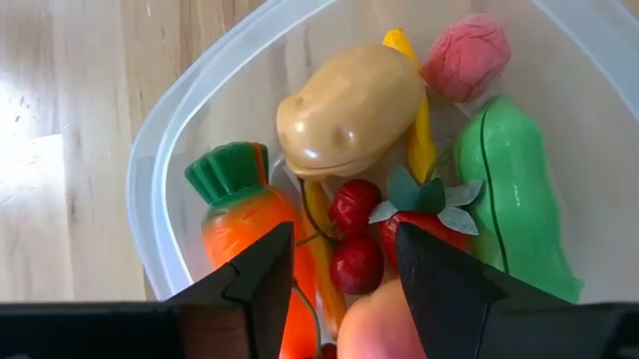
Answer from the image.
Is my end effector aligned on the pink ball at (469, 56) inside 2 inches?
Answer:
no
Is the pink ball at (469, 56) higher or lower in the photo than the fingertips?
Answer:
The pink ball at (469, 56) is higher in the photo.
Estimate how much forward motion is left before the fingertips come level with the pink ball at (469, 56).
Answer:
1.3 inches forward.
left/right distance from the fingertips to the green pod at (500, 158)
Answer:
Best guess: 2.1 inches right.
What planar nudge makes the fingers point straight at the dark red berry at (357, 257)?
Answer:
0.2 inches right and 0.6 inches down, then it's aligned.
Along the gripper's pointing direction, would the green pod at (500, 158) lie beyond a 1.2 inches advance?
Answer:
no
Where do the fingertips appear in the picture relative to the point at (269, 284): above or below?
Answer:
The fingertips appear above the point at (269, 284) in the picture.
